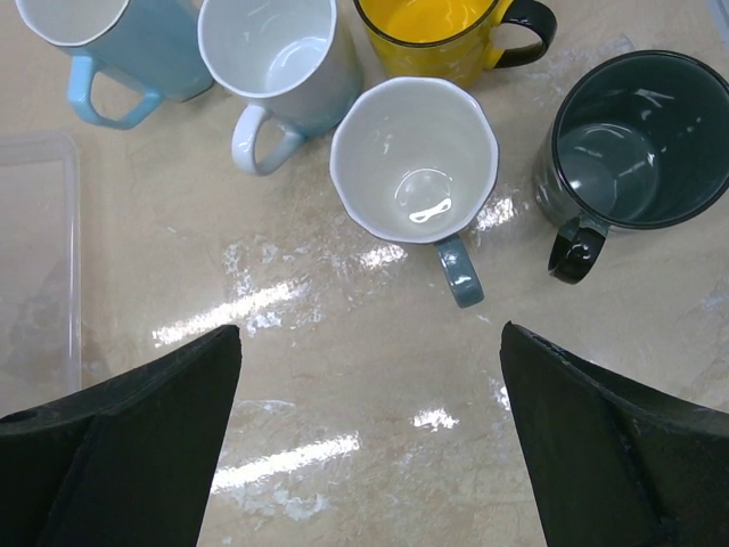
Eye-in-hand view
Say which is nearer to the lens: the point at column 482, row 42 or the point at column 73, row 132.
=> The point at column 482, row 42
Say which is nearer to the lens: the point at column 144, row 27 or the point at column 305, row 523.
=> The point at column 144, row 27
Give me the direct distance from the point at column 482, row 42 to the point at column 286, row 17. Report lengths in millimeters. Roughly is fine.
=> 136 millimeters
How far apart are the point at column 73, row 132 and the point at column 425, row 315 in real space, point to point, in millimeters? Roughly is fine.
=> 342 millimeters
Depth to the point at column 441, row 171, please. Report lengths in millimeters. Roughly is fine.
=> 310 millimeters
Distance of the point at column 425, row 315 from the lens, in millimeters? Roughly is fine.
=> 329 millimeters
depth of the point at column 286, row 17
Report lengths in millimeters. Roughly is fine.
=> 305 millimeters
In three-dimensional space, how far apart are the point at column 441, row 171 and the point at column 305, row 523, in millimeters? Roughly is fine.
=> 283 millimeters
